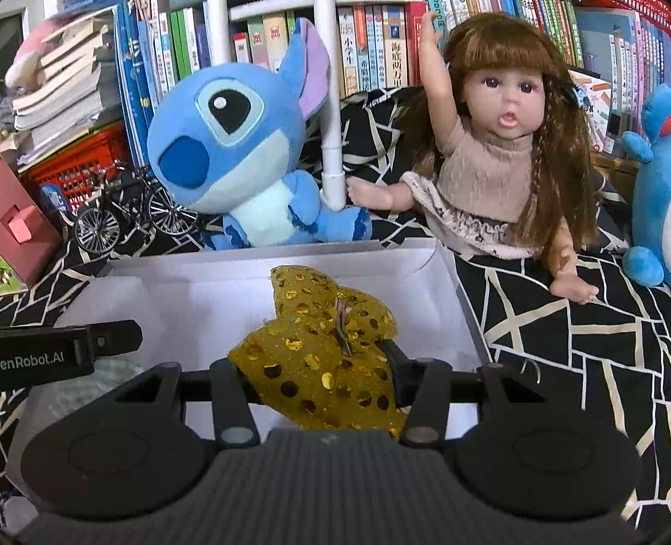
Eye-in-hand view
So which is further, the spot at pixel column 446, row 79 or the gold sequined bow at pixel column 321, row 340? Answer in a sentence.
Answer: The more distant is the spot at pixel column 446, row 79.
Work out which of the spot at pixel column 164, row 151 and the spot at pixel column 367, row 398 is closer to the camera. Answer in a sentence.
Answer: The spot at pixel column 367, row 398 sits closer.
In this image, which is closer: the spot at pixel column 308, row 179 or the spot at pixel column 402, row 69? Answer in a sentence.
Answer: The closer one is the spot at pixel column 308, row 179.
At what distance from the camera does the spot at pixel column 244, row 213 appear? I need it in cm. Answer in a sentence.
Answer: Its depth is about 24.7 cm.
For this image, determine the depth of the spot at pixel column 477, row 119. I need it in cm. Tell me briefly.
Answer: Approximately 20.8 cm.
